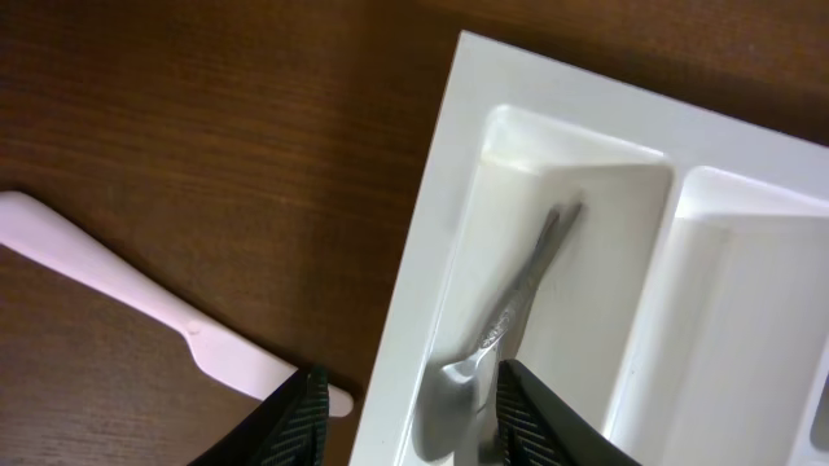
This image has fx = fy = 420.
Q: distance from camera to the white plastic utensil at (39, 233)?
A: Approx. 17.5 centimeters.
Q: Which side would I find the white plastic utensil at (39, 233) on relative to my fingers, left or right?
A: Left.
